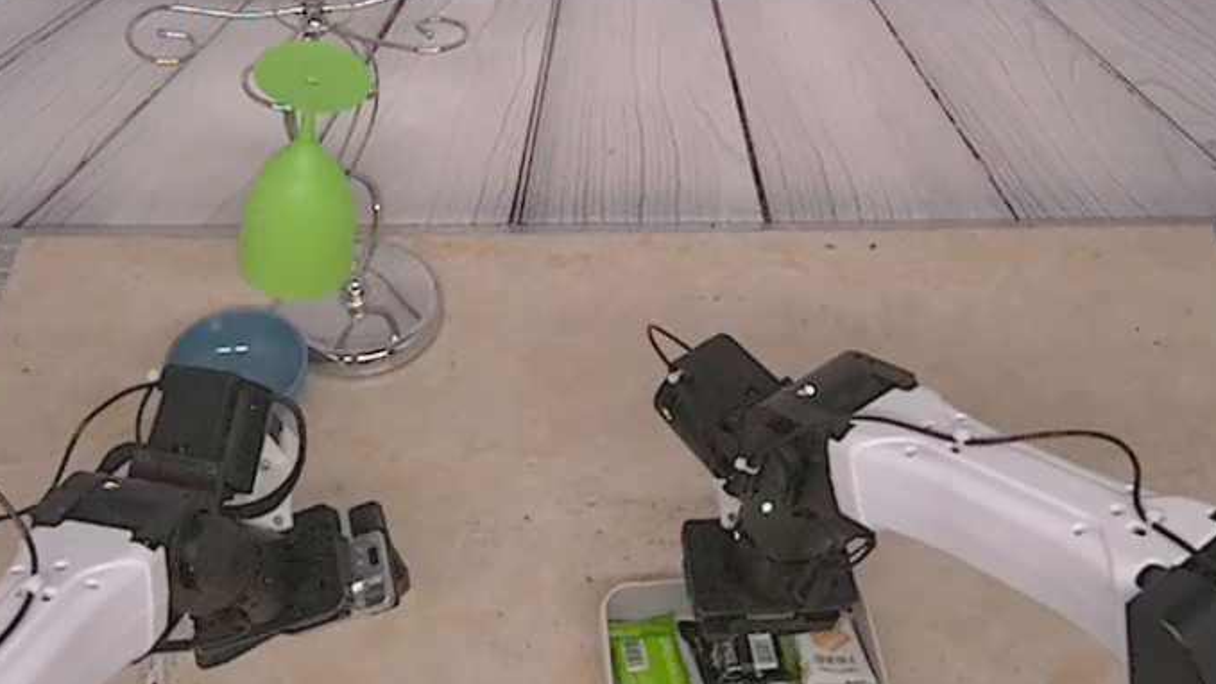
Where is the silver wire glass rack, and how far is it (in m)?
(385, 317), 1.221 m
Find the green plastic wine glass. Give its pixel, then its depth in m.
(296, 230), 0.909 m
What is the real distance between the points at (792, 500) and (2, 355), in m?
0.77
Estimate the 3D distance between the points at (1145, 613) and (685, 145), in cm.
74.9
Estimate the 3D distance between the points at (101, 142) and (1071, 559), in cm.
92.3
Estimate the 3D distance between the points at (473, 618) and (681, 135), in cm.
47.2
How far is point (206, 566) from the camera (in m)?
0.66
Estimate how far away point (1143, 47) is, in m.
1.13
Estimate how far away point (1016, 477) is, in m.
0.60
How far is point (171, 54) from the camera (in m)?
0.89
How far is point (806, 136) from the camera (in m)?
1.20
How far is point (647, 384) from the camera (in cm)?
113.3
